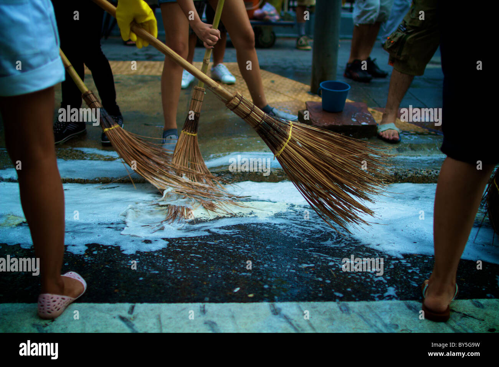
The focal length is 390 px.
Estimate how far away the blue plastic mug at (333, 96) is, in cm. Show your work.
Edges: (334, 80), (334, 112)
True size ≈ 22.9 cm
Apparent size = 112 - 80 = 32 px
Depth = focal length · true size / apparent size = 390 · 22.9 / 32 = 279.1 cm
